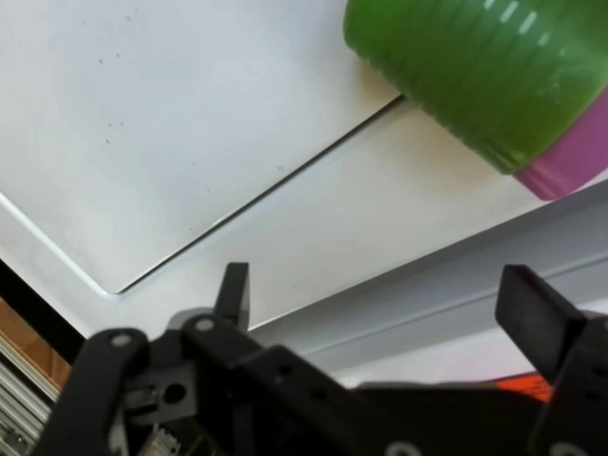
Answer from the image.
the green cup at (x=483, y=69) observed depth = 149 millimetres.
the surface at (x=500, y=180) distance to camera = 236 millimetres.
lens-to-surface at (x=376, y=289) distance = 376 millimetres.
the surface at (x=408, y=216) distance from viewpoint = 266 millimetres.
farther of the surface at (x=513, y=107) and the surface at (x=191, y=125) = The surface at (x=191, y=125).
